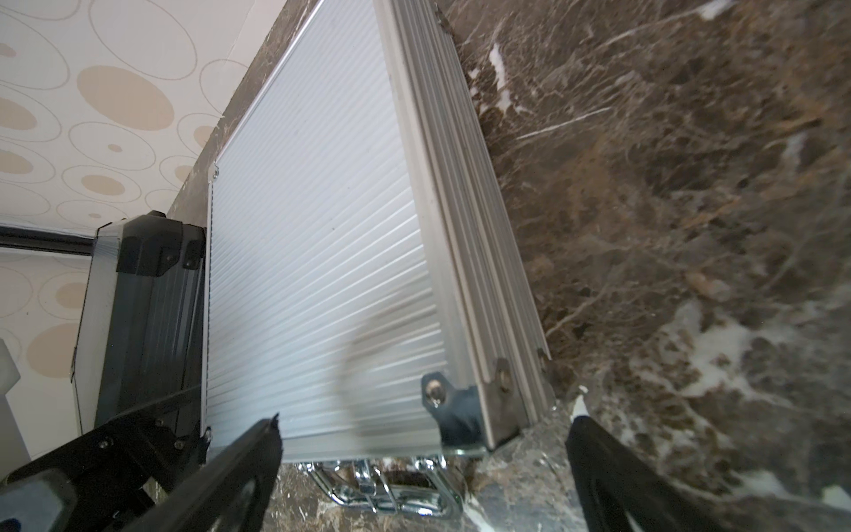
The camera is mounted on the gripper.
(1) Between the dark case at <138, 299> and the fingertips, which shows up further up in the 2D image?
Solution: The dark case at <138, 299>
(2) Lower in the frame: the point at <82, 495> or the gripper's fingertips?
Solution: The point at <82, 495>
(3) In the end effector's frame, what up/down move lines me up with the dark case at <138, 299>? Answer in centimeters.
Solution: Down 4.3 cm
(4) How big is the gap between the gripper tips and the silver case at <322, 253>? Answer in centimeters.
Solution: 8.8 cm
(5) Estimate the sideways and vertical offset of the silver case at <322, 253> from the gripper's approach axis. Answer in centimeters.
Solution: Left 4.9 cm and up 2.8 cm
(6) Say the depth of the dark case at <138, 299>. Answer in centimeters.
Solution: 24.0 cm
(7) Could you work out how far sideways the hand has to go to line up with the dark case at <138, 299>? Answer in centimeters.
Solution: Left 23.2 cm
